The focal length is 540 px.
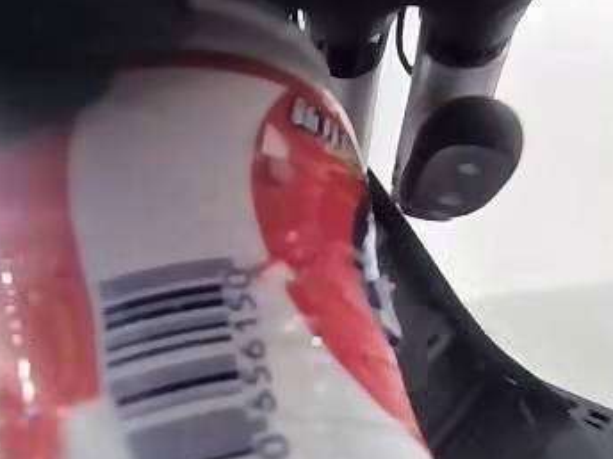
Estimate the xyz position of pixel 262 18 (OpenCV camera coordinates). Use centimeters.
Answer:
(-0.6, -2.9, 7.6)

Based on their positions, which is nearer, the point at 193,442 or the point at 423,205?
the point at 193,442

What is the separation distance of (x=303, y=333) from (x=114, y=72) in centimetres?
4.0

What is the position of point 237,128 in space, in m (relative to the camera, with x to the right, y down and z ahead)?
(-0.009, -0.013, 0.070)

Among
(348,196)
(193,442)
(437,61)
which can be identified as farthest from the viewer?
(437,61)

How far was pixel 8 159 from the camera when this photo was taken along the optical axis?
65 mm

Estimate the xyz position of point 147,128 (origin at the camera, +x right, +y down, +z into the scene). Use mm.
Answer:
(-20, -13, 66)

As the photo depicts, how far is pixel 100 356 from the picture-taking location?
57mm

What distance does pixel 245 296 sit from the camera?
0.061m

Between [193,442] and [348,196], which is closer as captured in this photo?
[193,442]

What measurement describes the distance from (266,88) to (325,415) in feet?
0.142

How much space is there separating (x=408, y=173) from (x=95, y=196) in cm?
8.5

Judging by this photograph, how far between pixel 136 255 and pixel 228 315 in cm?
1.3

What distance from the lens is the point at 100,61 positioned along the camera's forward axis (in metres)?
0.063

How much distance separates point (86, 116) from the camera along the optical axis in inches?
2.57

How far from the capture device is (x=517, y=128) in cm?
12.8

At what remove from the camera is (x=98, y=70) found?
64 millimetres

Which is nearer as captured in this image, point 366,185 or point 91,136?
point 91,136

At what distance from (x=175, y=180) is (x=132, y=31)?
18mm

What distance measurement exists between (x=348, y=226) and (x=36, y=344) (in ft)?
0.139

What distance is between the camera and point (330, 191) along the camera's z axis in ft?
0.244

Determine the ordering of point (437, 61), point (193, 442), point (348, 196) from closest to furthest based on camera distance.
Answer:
point (193, 442) → point (348, 196) → point (437, 61)

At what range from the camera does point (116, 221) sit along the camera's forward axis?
62mm
